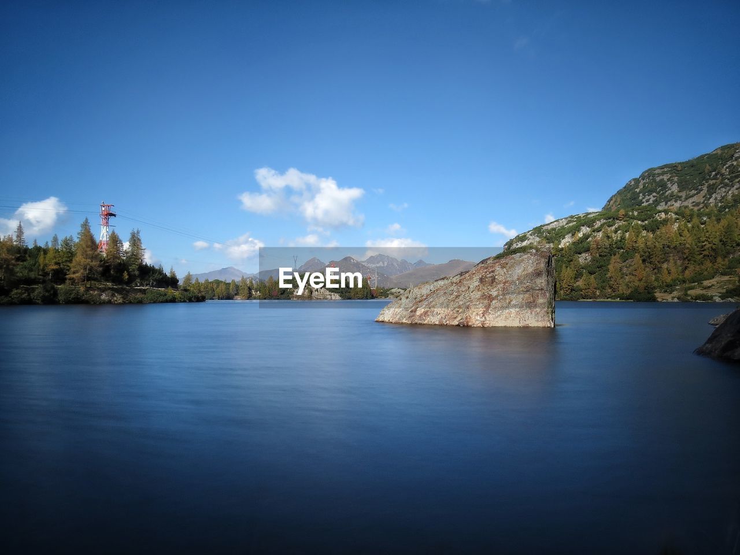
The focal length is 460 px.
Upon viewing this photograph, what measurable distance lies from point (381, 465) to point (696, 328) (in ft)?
80.6

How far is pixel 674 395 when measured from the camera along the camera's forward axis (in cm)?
788

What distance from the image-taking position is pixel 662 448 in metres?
5.06

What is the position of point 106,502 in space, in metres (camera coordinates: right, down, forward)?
(-2.18, 1.85, 3.80)

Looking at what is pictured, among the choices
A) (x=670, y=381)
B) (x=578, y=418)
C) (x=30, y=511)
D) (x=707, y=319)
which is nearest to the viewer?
(x=30, y=511)

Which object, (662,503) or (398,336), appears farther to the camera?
(398,336)

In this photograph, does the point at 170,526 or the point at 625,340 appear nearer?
the point at 170,526

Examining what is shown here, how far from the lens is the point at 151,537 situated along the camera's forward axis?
3.27 meters

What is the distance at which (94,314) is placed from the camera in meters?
44.0

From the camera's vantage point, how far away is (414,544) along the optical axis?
10.3 ft

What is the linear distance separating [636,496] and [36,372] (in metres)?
12.2

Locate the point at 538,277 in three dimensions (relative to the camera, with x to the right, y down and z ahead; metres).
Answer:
(8.29, 0.01, 22.69)

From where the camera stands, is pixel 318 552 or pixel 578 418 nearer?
pixel 318 552

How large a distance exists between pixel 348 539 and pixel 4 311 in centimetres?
6028

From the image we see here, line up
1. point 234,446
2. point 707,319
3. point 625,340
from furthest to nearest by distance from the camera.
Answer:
1. point 707,319
2. point 625,340
3. point 234,446

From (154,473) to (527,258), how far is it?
71.5ft

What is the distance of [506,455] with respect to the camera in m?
4.88

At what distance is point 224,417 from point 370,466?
2.87 metres

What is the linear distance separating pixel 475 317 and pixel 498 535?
20.5 m

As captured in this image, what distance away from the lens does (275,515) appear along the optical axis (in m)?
3.54

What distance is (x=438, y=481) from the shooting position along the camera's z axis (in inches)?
164

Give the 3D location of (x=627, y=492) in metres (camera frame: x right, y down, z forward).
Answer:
(2.18, 1.82, 3.91)

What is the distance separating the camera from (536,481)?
4160 millimetres
